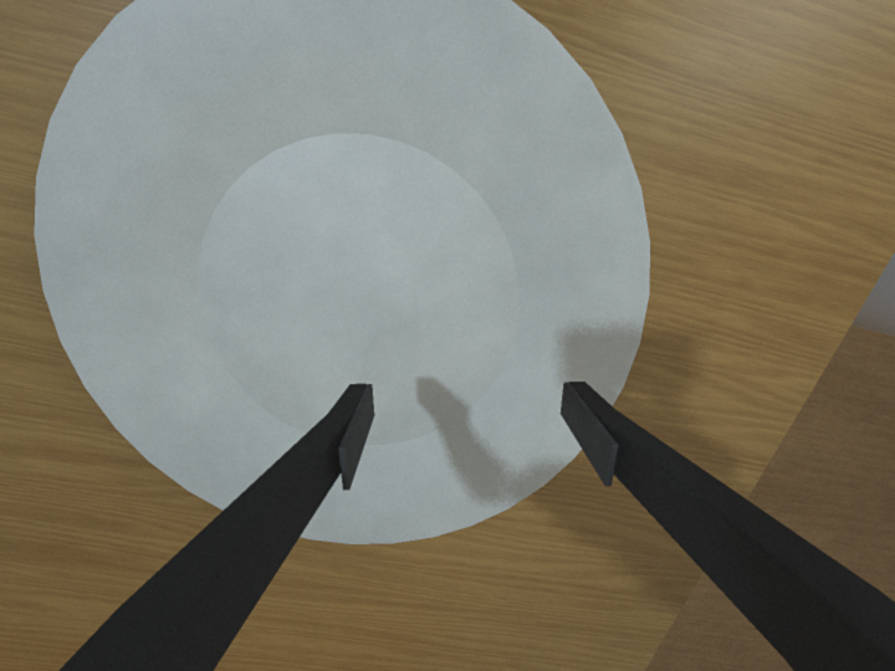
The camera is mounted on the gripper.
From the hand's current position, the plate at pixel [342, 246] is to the left.
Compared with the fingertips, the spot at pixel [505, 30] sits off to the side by 1.4 cm right.
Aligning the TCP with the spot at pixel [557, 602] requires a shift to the right.
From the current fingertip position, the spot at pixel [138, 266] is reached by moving 14.4 cm left, 4.5 cm up and 4.1 cm forward.
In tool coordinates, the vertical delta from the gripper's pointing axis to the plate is 5.3 cm up.
